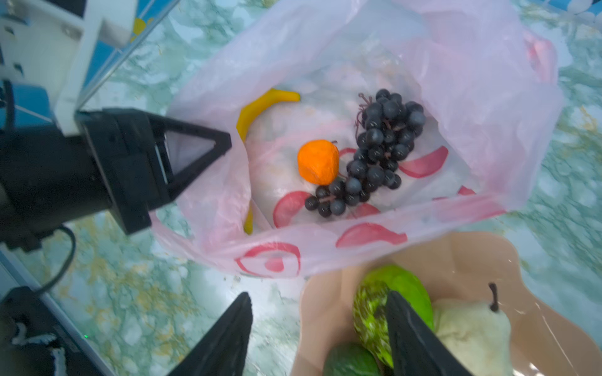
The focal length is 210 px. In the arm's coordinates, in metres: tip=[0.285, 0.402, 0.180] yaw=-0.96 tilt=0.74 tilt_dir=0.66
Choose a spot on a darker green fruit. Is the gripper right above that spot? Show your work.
Darker green fruit: at (351, 361)
Where the gripper would land: (318, 276)
Error right in the image ≈ 0.027 m
Error up in the image ≈ -0.064 m
Image right, in the arm's axes = (cos(yaw), sin(yaw)) = (cos(-0.96), sin(-0.96)) = (0.574, -0.819)
Image up, in the arm's axes = (-sin(yaw), cos(yaw)) = (0.819, 0.574)
Move = error right * image right + error up * image up = 0.027 * (0.574, -0.819) + (-0.064) * (0.819, 0.574) = (-0.037, -0.059) m
New position = tip + move = (0.285, 0.402) + (-0.037, -0.059) = (0.248, 0.343) m
Distance to move = sqrt((-0.037)^2 + (-0.059)^2) = 0.070 m
Lined up (within 0.02 m)? 0.070 >= 0.02, so no
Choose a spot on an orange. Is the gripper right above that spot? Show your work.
Orange: at (318, 161)
Where the gripper would land: (318, 276)
Error right in the image ≈ 0.000 m
Error up in the image ≈ 0.108 m
Image right, in the arm's axes = (cos(yaw), sin(yaw)) = (cos(-0.96), sin(-0.96)) = (0.574, -0.819)
Image up, in the arm's axes = (-sin(yaw), cos(yaw)) = (0.819, 0.574)
Move = error right * image right + error up * image up = 0.000 * (0.574, -0.819) + 0.108 * (0.819, 0.574) = (0.088, 0.062) m
New position = tip + move = (0.285, 0.402) + (0.088, 0.062) = (0.373, 0.464) m
Distance to move = sqrt(0.088^2 + 0.062^2) = 0.108 m
Lined up (within 0.02 m)? 0.108 >= 0.02, so no
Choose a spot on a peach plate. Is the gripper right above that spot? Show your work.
Peach plate: at (472, 254)
Where the gripper would land: (318, 276)
Error right in the image ≈ 0.147 m
Error up in the image ≈ 0.018 m
Image right, in the arm's axes = (cos(yaw), sin(yaw)) = (cos(-0.96), sin(-0.96)) = (0.574, -0.819)
Image up, in the arm's axes = (-sin(yaw), cos(yaw)) = (0.819, 0.574)
Move = error right * image right + error up * image up = 0.147 * (0.574, -0.819) + 0.018 * (0.819, 0.574) = (0.099, -0.110) m
New position = tip + move = (0.285, 0.402) + (0.099, -0.110) = (0.384, 0.292) m
Distance to move = sqrt(0.099^2 + (-0.110)^2) = 0.148 m
Lined up (within 0.02 m)? 0.148 >= 0.02, so no
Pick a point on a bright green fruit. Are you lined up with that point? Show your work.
Bright green fruit: at (400, 283)
Where the gripper would land: (318, 276)
Error right in the image ≈ 0.070 m
Error up in the image ≈ -0.004 m
Image right, in the arm's axes = (cos(yaw), sin(yaw)) = (cos(-0.96), sin(-0.96)) = (0.574, -0.819)
Image up, in the arm's axes = (-sin(yaw), cos(yaw)) = (0.819, 0.574)
Move = error right * image right + error up * image up = 0.070 * (0.574, -0.819) + (-0.004) * (0.819, 0.574) = (0.037, -0.060) m
New position = tip + move = (0.285, 0.402) + (0.037, -0.060) = (0.322, 0.342) m
Distance to move = sqrt(0.037^2 + (-0.060)^2) = 0.070 m
Lined up (within 0.02 m)? 0.070 >= 0.02, so no
